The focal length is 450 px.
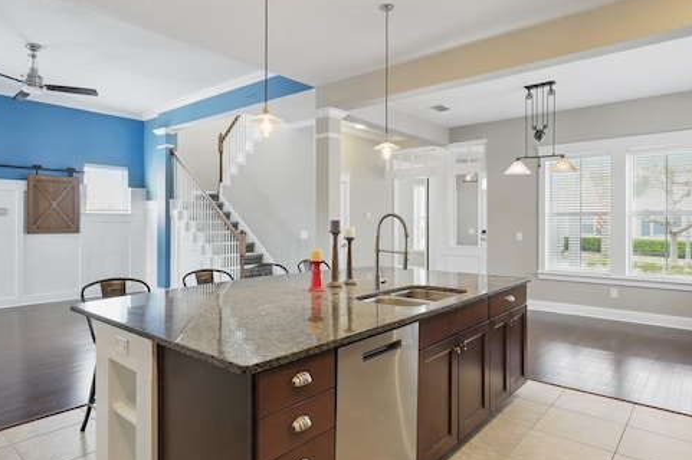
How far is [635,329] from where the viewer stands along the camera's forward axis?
5761 millimetres

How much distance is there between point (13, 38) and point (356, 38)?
3627mm

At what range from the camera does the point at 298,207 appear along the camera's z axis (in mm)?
7325

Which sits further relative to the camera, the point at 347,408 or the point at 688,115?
the point at 688,115

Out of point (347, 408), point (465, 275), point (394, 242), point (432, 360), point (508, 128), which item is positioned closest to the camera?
point (347, 408)

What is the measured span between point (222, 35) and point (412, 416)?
3.36 metres

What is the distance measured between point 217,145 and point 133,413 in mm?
7370

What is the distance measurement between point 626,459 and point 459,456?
95cm

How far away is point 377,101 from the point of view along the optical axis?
481 cm

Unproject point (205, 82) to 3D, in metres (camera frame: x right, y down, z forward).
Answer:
(-2.00, -2.08, 6.24)

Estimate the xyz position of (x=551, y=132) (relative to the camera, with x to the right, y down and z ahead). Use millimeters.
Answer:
(3034, -1447, 6815)

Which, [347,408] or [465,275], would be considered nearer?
[347,408]

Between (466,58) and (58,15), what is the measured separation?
377 cm

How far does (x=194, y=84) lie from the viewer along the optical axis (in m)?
6.31

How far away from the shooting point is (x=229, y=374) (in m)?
1.54

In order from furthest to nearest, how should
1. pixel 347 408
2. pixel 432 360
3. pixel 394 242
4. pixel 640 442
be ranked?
pixel 394 242
pixel 640 442
pixel 432 360
pixel 347 408

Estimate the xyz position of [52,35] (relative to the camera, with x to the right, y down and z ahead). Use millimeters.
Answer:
(-3013, -2000, 4457)

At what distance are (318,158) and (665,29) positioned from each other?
10.9 feet

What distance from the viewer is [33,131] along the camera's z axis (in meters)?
6.88

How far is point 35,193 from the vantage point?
6.80 m

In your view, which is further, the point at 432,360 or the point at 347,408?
the point at 432,360

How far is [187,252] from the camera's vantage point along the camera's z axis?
727 centimetres

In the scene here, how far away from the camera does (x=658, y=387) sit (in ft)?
12.5
